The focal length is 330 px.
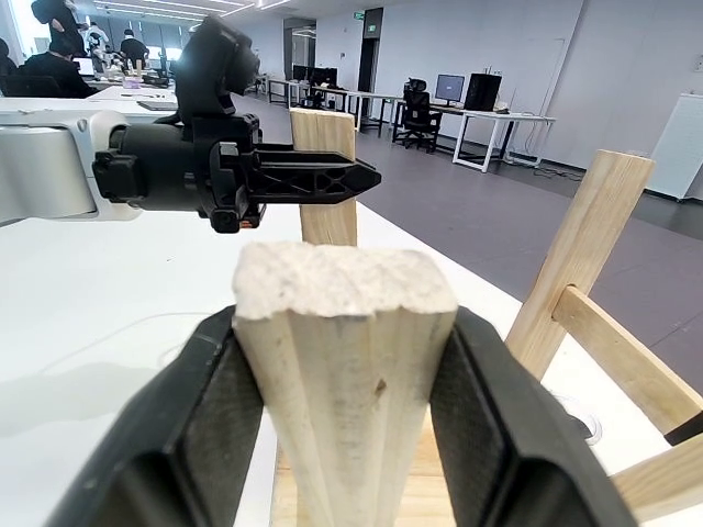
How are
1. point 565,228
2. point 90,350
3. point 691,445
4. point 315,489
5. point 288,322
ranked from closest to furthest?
point 288,322, point 315,489, point 691,445, point 565,228, point 90,350

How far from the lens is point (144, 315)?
1.232 feet

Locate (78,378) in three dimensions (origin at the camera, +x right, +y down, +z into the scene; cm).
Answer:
(-24.2, 8.6, 29.6)

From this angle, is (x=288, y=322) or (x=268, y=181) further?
(x=268, y=181)

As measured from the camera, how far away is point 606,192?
0.179 meters

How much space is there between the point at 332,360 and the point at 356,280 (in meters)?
0.018

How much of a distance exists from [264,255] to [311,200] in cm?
13.4

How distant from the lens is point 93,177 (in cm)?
18.2

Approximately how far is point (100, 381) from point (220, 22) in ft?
0.977

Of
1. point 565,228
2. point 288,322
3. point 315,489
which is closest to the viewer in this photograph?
point 288,322

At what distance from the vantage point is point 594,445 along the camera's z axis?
286 millimetres

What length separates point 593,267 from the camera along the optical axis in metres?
0.201

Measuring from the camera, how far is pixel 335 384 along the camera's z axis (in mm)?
76

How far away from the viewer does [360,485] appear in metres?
0.101

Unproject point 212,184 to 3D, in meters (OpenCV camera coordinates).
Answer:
(-0.077, -0.054, 0.186)

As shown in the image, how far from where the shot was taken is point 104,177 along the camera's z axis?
0.595 ft

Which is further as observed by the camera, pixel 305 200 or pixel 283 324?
pixel 305 200

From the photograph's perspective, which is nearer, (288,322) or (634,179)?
(288,322)

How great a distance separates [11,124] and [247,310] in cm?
21.0

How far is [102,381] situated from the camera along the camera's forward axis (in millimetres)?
295

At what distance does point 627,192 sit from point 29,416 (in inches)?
17.23

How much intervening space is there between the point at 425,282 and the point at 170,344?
0.342m

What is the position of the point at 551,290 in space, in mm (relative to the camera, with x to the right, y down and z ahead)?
(129, 5, 213)
